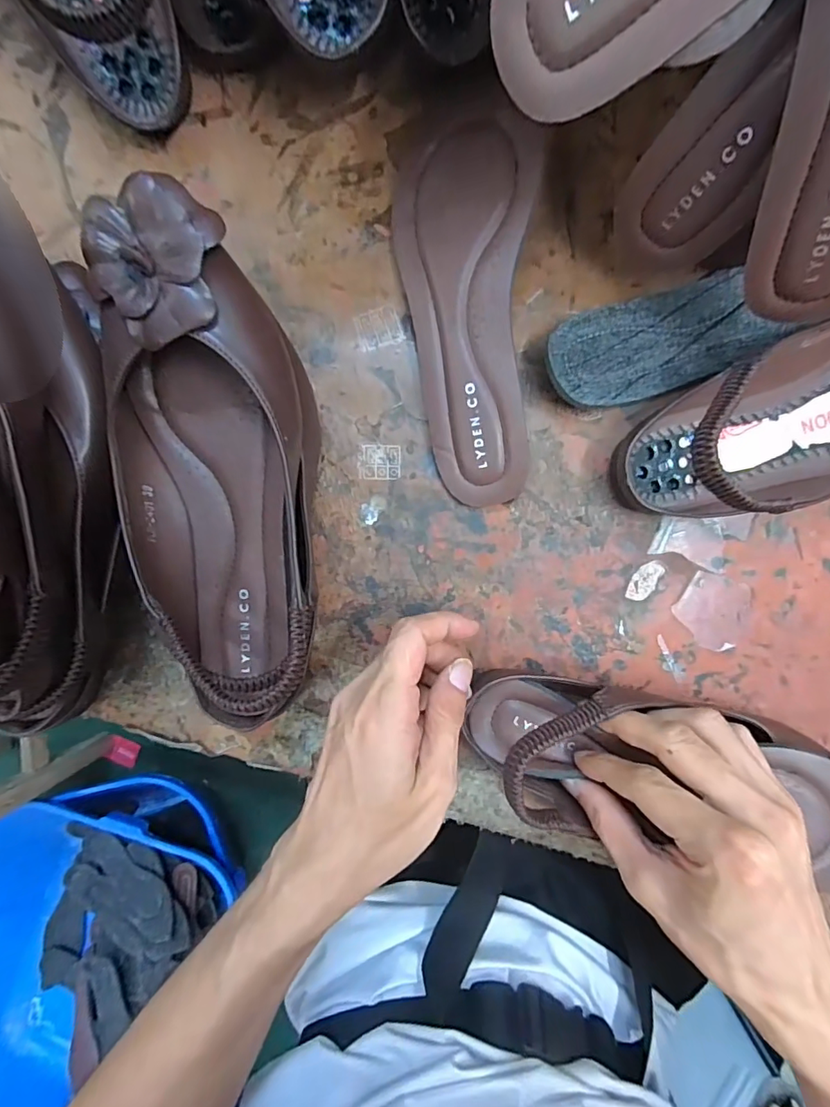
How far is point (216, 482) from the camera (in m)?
0.215
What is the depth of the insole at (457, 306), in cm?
27.8
